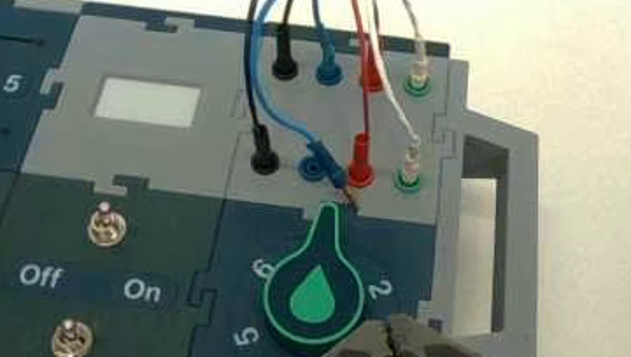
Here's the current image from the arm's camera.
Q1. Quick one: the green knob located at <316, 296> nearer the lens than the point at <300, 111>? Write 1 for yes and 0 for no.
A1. 1

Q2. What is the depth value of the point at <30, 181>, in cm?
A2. 35.3

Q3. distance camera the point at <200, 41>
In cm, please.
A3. 39.4

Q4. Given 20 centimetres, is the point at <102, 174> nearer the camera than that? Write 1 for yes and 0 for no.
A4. 0

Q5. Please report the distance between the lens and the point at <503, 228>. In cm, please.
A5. 35.2

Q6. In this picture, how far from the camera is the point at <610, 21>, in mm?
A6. 514

